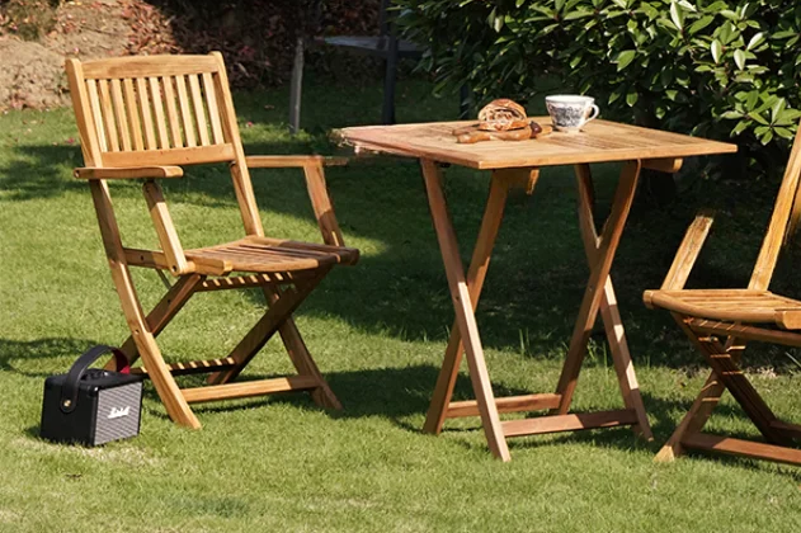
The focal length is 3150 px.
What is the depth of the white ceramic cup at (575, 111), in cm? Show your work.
Edge pixels: (547, 111), (599, 111)
Real size ~ 16.5 cm
Apparent size = 599 - 547 = 52 px
Distance = focal length * real size / apparent size = 3150 * 16.5 / 52 = 999.5 cm
